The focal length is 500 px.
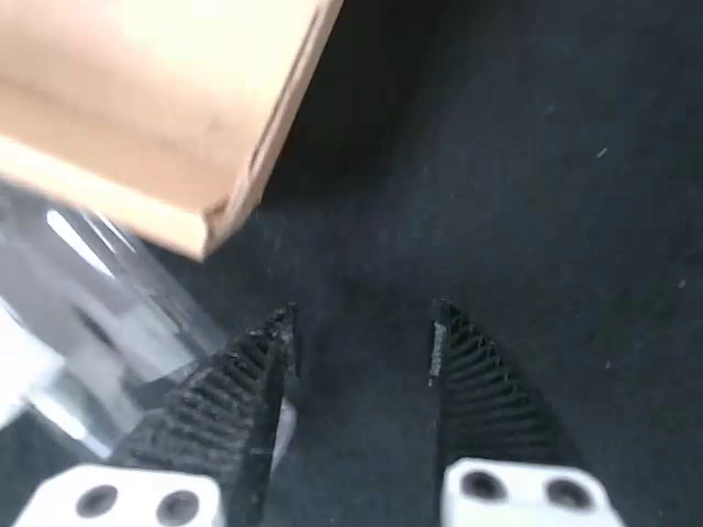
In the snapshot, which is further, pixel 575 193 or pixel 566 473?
pixel 575 193

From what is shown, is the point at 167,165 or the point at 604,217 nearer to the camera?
the point at 167,165

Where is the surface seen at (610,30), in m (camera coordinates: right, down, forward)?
(0.069, -0.059, 0.130)

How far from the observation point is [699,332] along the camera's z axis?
147 mm

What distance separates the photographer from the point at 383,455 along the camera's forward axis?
15.0 cm

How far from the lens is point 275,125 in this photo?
0.279ft

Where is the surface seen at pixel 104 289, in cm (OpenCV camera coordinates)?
(-6.5, 0.9, 13.6)

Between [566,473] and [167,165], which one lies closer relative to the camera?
[566,473]

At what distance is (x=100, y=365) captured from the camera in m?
0.140

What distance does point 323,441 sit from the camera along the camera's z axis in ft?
0.486

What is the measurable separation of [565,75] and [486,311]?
6.7 centimetres

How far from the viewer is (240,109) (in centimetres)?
12.6

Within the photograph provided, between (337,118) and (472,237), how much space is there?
49 millimetres

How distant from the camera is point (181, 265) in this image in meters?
0.136

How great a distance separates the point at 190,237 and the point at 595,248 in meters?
0.113

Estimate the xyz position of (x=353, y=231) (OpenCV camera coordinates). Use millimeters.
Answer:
(2, -7, 136)

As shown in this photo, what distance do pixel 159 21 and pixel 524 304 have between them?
4.78 inches

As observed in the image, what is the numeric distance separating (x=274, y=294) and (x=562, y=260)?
0.082 meters

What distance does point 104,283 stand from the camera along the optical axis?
0.446 feet

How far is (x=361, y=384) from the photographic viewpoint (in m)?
0.145

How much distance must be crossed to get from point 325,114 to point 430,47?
0.032 meters

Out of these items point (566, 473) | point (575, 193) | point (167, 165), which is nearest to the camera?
point (566, 473)

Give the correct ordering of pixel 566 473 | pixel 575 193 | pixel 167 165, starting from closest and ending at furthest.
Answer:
pixel 566 473
pixel 167 165
pixel 575 193
